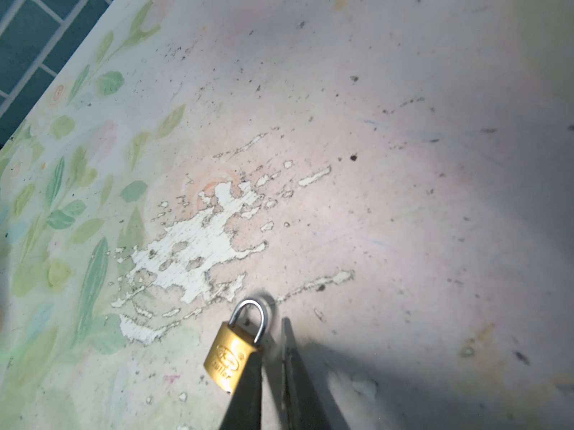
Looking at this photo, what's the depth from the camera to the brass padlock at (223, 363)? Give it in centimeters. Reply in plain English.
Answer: Estimated at 9.7 centimetres.
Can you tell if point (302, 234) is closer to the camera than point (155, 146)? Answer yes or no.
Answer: Yes.
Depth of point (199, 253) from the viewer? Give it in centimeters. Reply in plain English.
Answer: Maybe 12.9 centimetres.
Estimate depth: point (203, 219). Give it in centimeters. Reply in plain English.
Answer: 13.6 centimetres or so.
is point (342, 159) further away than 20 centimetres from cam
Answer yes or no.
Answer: No.
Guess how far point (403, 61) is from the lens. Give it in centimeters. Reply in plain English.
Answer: About 11.9 centimetres.
